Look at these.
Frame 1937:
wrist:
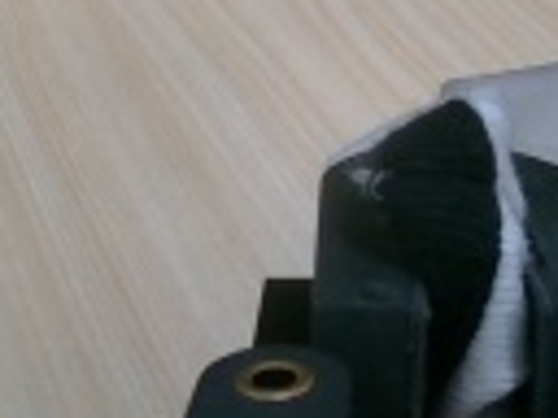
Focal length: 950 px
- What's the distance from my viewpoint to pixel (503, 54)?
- 32.5 centimetres
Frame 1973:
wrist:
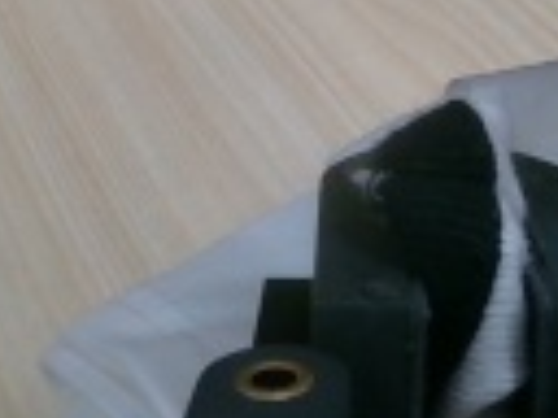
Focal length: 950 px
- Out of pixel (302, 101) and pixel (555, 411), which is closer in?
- Pixel (555, 411)
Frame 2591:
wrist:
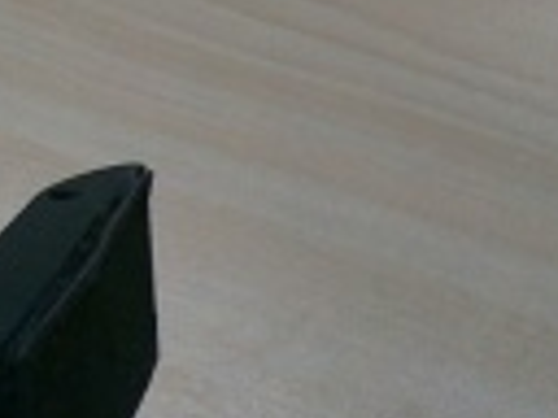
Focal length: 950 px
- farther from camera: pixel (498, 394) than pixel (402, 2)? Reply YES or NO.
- NO
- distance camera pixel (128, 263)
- 9.1 centimetres
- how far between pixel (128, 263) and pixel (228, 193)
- 8.6 centimetres
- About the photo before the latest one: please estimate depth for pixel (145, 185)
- 26.5 centimetres
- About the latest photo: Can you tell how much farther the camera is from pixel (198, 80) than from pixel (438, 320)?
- 3.9 centimetres
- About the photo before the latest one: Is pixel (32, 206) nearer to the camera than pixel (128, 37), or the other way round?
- Pixel (32, 206)
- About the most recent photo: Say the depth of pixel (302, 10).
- 20.1 centimetres
